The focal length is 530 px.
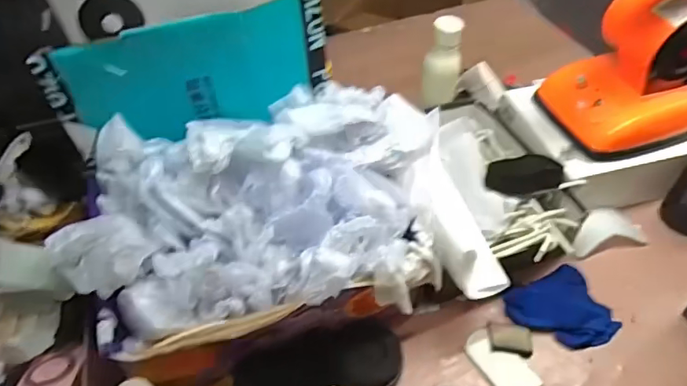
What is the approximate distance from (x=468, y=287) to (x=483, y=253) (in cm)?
5.9

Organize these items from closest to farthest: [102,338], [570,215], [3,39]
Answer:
[102,338]
[570,215]
[3,39]

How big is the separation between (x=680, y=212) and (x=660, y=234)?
0.05 m

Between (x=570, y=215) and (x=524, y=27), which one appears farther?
(x=524, y=27)

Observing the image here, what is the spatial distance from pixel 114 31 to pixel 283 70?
0.22m

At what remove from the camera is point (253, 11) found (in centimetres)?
67.1

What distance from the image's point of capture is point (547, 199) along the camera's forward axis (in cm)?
82.6

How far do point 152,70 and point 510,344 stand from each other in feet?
1.97

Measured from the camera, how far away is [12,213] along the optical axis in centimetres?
76.9

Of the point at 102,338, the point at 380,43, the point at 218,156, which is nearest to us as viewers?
the point at 102,338

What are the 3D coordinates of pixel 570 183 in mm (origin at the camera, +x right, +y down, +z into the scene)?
(342, -15, 800)

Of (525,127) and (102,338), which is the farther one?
(525,127)

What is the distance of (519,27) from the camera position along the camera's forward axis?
53.71 inches

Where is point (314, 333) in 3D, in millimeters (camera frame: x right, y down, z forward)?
(-36, 177, 667)

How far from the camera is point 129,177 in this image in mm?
675

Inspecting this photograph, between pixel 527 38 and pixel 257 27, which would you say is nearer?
pixel 257 27

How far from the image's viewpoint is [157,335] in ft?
1.99

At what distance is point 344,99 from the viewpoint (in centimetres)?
74.2

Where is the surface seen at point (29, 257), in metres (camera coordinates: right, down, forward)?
(-0.394, 0.081, 0.665)

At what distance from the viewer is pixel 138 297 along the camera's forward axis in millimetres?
610

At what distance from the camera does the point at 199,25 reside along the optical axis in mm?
656

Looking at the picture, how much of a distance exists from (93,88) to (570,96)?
698 millimetres

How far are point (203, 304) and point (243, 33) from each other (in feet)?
1.13
